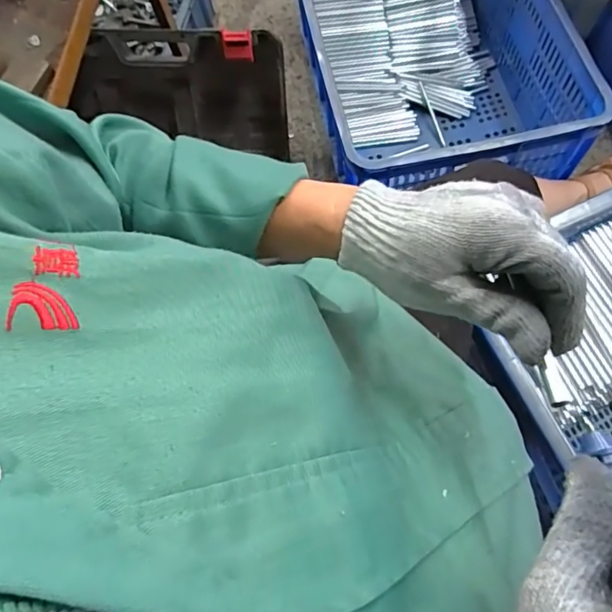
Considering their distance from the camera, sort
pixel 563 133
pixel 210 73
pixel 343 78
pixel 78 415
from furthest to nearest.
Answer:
pixel 343 78
pixel 210 73
pixel 563 133
pixel 78 415

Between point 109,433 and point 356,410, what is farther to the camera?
point 356,410

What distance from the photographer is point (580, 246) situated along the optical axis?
0.537m

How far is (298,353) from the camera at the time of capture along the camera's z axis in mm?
241

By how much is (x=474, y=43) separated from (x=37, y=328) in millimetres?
1160

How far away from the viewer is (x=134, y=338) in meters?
0.194

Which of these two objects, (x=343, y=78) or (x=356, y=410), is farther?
(x=343, y=78)

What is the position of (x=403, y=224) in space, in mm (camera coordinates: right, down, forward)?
(50, -42, 248)

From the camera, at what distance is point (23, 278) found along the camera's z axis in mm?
175

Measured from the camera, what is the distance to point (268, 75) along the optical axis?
0.817 meters

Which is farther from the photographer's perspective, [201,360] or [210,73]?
[210,73]

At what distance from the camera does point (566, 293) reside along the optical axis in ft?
0.733

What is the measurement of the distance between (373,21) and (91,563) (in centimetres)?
108.5

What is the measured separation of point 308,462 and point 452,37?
3.518 ft

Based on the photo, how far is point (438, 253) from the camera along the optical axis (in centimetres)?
23.7

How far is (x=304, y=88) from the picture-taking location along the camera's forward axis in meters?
1.081

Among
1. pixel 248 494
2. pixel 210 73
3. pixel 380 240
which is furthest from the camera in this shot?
pixel 210 73

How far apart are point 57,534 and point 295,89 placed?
1103 millimetres

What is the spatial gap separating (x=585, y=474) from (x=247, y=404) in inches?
5.44

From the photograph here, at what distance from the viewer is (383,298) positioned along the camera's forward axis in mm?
384

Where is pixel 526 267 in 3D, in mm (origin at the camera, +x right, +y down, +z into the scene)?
(106, -19, 227)

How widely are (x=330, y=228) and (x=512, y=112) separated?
91.7cm

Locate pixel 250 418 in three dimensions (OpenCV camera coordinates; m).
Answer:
(-0.021, 0.044, 0.205)
